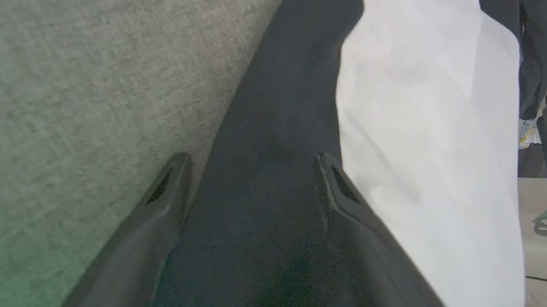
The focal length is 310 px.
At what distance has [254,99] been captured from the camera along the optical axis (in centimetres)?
10.2

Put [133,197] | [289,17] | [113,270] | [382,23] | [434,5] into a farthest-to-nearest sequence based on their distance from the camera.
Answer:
[434,5] > [382,23] > [289,17] > [133,197] > [113,270]

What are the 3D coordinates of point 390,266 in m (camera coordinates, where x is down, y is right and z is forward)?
(0.024, 0.024, 0.068)

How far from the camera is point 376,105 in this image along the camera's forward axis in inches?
5.87

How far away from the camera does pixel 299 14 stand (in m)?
0.11

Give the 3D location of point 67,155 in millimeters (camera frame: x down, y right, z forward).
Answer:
(1, -50, 72)

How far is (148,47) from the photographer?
8.1 cm

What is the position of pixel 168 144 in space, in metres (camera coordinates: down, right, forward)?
(-0.003, -0.031, 0.089)

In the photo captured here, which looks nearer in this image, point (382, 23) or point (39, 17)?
point (39, 17)

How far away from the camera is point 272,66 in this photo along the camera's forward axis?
0.344 feet

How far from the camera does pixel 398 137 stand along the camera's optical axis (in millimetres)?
156

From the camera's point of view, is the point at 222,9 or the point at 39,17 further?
the point at 222,9

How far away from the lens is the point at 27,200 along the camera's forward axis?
0.07 meters

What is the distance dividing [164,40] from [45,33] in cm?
2.9

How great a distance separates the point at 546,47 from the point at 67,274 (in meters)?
0.46

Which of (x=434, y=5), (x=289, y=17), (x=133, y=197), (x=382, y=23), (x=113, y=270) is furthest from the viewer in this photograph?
(x=434, y=5)

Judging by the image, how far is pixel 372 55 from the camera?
0.485 feet

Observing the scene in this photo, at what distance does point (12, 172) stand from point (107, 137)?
0.069 feet

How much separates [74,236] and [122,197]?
1.4 centimetres

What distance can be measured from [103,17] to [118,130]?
0.03 metres

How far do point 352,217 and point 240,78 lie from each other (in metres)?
0.06

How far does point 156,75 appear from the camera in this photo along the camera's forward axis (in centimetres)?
8.4
